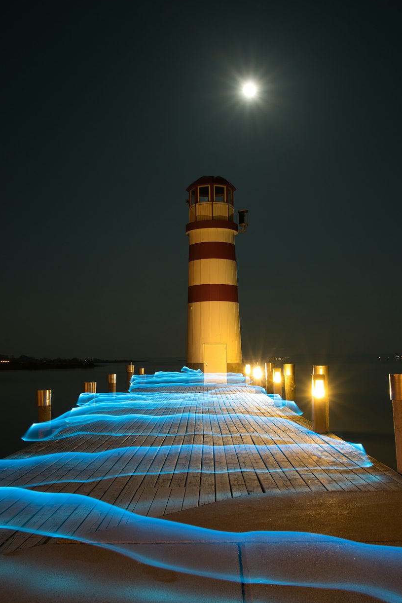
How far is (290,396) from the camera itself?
12.2 m

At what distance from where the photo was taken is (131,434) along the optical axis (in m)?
8.33

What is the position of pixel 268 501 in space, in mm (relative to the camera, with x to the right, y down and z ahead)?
(531, 1571, 4175)

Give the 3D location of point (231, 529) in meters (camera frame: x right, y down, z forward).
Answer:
(0.20, 1.48, 3.45)

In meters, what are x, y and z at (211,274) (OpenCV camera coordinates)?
(0.41, -1.07, 20.96)

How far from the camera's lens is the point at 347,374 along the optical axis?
233 feet

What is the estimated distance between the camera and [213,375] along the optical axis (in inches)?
812

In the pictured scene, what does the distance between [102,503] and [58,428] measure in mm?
6169

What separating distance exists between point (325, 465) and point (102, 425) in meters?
5.19

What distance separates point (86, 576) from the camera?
2.71m

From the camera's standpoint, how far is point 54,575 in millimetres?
2724

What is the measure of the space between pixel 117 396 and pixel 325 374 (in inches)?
349

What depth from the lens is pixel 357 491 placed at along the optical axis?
14.6 feet

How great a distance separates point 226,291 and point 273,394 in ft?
23.6

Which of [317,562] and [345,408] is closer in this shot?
[317,562]

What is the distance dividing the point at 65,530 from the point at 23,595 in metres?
1.02

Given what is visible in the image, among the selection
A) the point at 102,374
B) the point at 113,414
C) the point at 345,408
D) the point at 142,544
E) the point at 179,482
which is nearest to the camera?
the point at 142,544

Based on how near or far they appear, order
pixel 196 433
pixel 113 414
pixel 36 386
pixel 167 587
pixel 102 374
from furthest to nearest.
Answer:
pixel 102 374, pixel 36 386, pixel 113 414, pixel 196 433, pixel 167 587

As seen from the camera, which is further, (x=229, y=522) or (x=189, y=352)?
(x=189, y=352)

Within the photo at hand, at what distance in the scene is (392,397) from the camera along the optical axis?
5051mm

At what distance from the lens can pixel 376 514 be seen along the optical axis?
12.1ft

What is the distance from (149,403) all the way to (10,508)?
9.31 m
